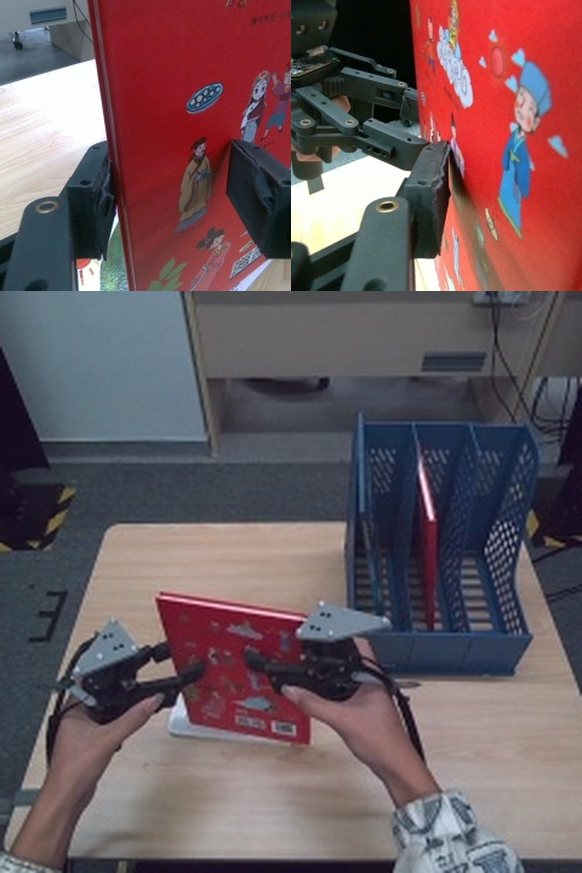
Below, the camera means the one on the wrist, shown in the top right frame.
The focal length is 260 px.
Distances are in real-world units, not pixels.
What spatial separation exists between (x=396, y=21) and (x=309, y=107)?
1196mm

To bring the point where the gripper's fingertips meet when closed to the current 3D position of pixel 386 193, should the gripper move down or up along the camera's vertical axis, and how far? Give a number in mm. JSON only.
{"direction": "down", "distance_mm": 59}

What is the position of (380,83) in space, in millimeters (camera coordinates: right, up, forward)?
(-41, 47, 205)

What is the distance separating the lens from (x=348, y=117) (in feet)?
0.541

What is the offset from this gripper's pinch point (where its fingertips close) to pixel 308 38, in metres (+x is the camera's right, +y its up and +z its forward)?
(-0.107, 0.077, 0.075)

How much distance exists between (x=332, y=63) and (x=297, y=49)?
0.88 inches

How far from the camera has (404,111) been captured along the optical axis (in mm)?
214

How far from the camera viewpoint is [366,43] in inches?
48.36

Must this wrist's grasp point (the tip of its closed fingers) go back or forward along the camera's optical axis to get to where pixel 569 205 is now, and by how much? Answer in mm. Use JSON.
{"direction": "back", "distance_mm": 67}

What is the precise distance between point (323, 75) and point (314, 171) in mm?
96

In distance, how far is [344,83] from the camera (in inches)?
8.10

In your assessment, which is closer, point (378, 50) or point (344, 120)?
point (344, 120)

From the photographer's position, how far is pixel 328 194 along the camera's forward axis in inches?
15.50

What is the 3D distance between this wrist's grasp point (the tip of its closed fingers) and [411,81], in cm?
137.1

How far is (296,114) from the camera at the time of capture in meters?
0.160

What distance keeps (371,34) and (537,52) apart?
1303mm

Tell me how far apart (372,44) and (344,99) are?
3.707 ft

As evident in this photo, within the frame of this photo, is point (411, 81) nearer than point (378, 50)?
No

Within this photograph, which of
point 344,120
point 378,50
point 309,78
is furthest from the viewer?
point 378,50

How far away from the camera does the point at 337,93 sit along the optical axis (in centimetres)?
20.6

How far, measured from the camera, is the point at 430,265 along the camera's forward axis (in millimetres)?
274

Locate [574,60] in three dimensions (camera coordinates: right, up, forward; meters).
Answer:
(0.020, 0.013, 0.037)

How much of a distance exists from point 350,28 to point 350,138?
1157mm

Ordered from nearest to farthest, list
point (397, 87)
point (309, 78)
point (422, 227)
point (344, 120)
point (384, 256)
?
point (384, 256), point (422, 227), point (344, 120), point (309, 78), point (397, 87)

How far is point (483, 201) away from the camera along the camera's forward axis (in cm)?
8.4

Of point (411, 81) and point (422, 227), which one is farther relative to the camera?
point (411, 81)

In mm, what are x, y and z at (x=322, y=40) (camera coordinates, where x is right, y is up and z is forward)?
(-80, 74, 197)
